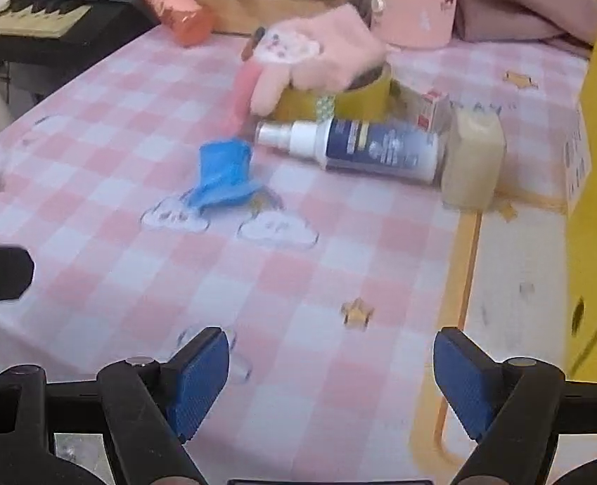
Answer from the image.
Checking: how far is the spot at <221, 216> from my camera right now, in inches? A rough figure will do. 12 in
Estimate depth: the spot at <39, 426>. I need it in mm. 68 mm
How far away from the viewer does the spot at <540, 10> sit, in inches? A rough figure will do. 20 in
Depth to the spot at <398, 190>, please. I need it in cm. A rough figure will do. 33 cm
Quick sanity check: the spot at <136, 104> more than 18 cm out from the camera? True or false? True
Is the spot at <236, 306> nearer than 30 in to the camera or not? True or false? True
